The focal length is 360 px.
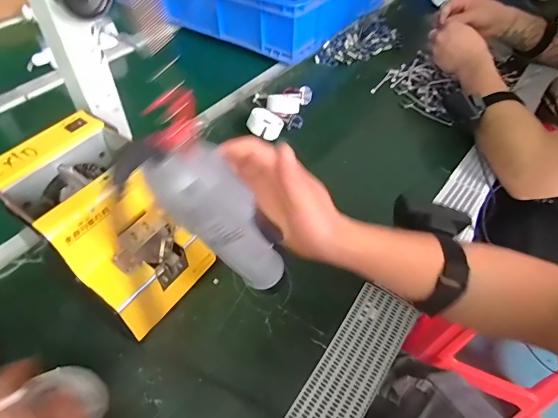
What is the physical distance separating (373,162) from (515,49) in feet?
1.517

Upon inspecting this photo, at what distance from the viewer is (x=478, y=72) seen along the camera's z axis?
616 mm

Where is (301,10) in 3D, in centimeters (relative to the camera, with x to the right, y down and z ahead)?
(4.0, -36.2, 65.8)

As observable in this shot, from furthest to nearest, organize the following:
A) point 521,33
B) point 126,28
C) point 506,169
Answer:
point 126,28 → point 521,33 → point 506,169

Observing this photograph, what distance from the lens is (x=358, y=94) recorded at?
68.2 centimetres

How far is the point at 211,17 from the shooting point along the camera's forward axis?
2.537ft

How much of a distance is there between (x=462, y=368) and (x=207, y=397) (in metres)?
0.818

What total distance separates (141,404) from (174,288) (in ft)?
0.371

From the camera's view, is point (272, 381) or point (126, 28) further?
point (126, 28)

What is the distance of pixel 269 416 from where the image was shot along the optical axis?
0.332 metres

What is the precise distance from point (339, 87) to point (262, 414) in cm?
56.7

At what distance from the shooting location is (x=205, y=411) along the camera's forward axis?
33.8 cm

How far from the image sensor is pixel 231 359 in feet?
1.204

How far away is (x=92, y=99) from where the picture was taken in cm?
41.2

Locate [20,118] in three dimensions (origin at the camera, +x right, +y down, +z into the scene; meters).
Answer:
(-0.481, -0.169, 0.650)

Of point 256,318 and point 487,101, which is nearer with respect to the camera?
point 256,318

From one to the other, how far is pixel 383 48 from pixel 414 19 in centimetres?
20.3

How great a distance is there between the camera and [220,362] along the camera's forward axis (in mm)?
365

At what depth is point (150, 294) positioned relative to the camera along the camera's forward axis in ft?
1.258

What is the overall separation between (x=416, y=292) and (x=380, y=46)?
0.628m

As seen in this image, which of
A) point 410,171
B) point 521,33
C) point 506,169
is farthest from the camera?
point 521,33

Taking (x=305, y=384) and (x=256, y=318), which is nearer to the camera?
(x=305, y=384)

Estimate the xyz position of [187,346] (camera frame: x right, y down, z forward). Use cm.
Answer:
(-9.5, 14.2, 37.4)
